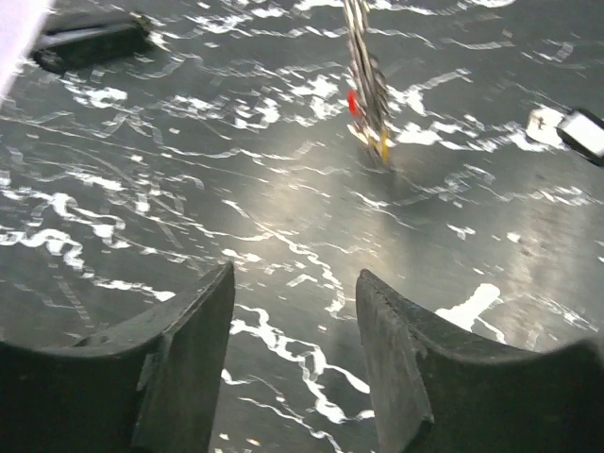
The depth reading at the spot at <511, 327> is 243 mm.
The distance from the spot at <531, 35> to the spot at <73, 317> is 470 mm.
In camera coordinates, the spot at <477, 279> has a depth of 257 mm.
